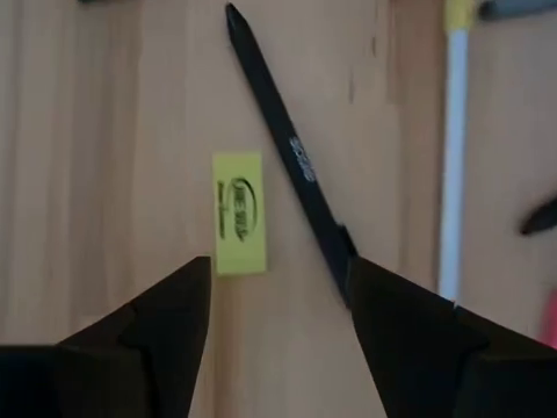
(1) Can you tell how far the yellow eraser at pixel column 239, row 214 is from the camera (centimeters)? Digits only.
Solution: 15.5
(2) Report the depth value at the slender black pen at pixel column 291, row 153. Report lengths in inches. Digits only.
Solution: 6.1
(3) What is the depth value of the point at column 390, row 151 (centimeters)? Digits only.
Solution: 16.6
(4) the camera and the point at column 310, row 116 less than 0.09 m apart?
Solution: No.
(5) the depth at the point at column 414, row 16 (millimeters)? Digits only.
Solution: 171
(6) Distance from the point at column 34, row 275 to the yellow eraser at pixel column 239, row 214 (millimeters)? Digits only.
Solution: 86
